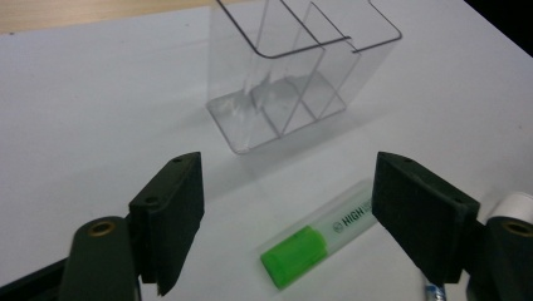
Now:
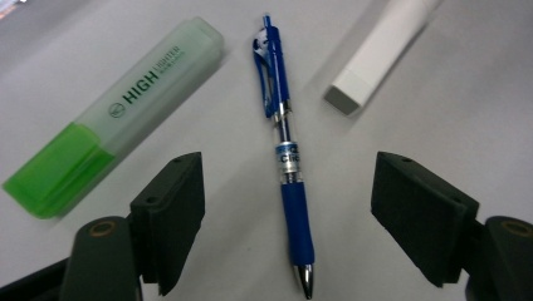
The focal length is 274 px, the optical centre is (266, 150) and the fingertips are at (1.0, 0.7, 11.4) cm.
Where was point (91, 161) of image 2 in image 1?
[320, 255]
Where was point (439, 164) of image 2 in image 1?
out of view
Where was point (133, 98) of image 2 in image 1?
[348, 222]
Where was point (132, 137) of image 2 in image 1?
[340, 246]
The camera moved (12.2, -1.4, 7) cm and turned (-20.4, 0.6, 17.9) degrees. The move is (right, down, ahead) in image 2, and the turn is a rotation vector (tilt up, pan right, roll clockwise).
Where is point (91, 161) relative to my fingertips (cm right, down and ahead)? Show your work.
In image 1: (320, 255)
Lens distortion: small
Corrected for the turn = (320, 255) rotated by (20.4, -0.6, -17.9) degrees = (327, 135)
Parallax in x = 327 - 91 = 236 px
Pixels from centre = 327 - 266 = 61 px
Depth = (focal length · move right - pixels from centre · move ahead) / parallax = (274 · 12.2 - 61 · 7) / 236 = (3342.8 - 427) / 236 = 2915.8 / 236 = 12.4 cm
Right of the camera = (x - centre x) · depth / focal length = (91 - 266) · 12.4 / 274 = -7.9 cm
Down from the camera = (y - centre y) · depth / focal length = (161 - 150) · 12.4 / 274 = 0.5 cm
Offset = (right, down, depth) - fingertips = (-7.9, 0.5, 12.4) - (1.0, 0.7, 11.4) = (-8.9, -0.2, 1.0) cm
Between the fingers? no
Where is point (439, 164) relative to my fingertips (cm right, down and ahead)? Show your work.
In image 1: out of view, so can't triangulate
Depth ≈ 15.4 cm
Right of the camera = (x - centre x) · depth / focal length = (439 - 266) · 15.4 / 274 = 9.7 cm
Down from the camera = (y - centre y) · depth / focal length = (164 - 150) · 15.4 / 274 = 0.8 cm
Offset = (right, down, depth) - fingertips = (9.7, 0.8, 15.4) - (1.0, 0.7, 11.4) = (8.7, 0.1, 4.0) cm
Between the fingers? no
